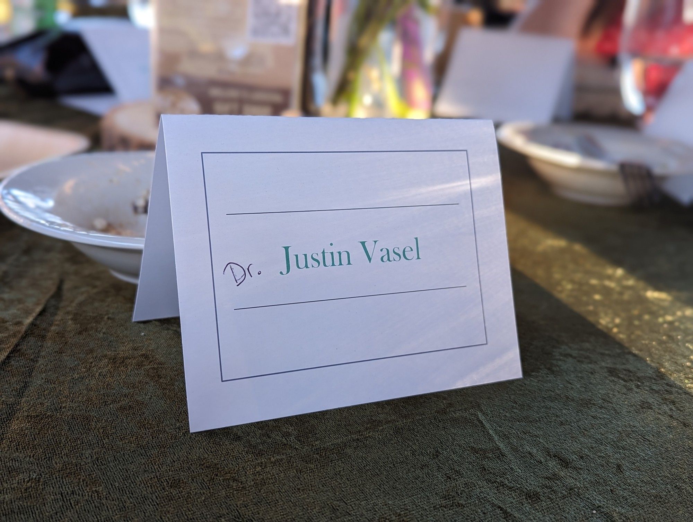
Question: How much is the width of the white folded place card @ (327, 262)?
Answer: 5.8 in

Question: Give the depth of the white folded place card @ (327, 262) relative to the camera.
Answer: 14.2 in

